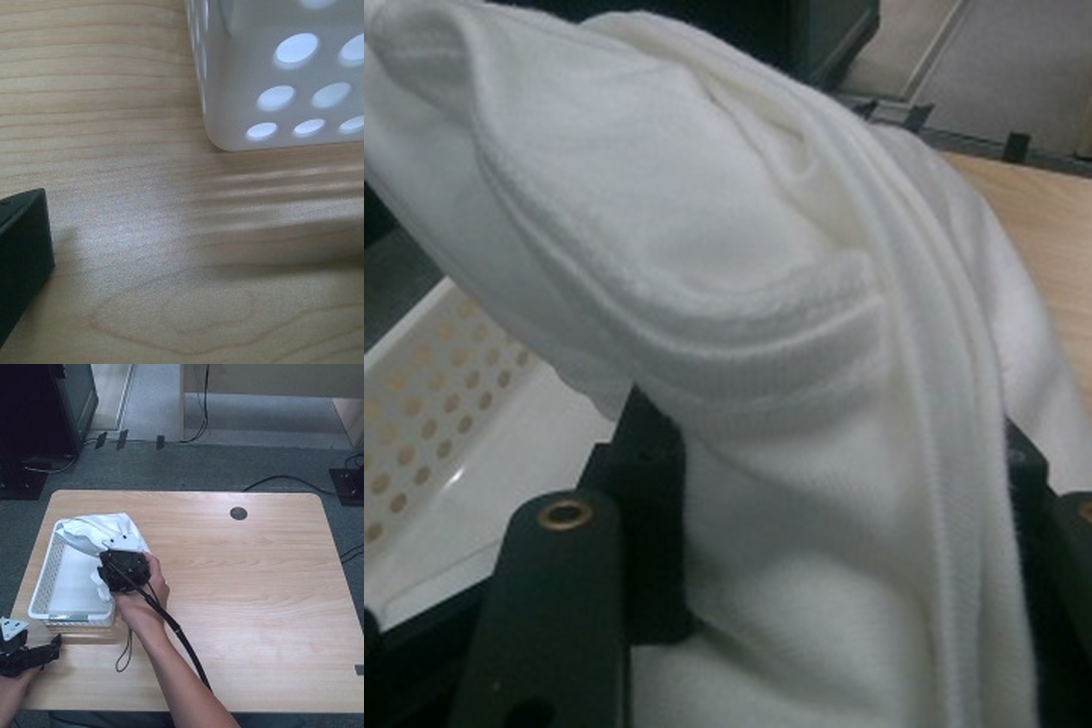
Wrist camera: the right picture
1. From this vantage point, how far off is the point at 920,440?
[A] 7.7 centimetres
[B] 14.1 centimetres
[A]
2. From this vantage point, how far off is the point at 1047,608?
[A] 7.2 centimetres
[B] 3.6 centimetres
[A]
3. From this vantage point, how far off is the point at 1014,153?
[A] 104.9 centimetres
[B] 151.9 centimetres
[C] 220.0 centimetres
[B]
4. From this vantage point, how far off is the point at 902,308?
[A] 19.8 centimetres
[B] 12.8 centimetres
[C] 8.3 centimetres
[C]
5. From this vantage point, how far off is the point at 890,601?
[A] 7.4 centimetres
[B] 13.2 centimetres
[A]
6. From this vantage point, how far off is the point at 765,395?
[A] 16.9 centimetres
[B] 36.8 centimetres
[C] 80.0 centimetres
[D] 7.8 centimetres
[D]
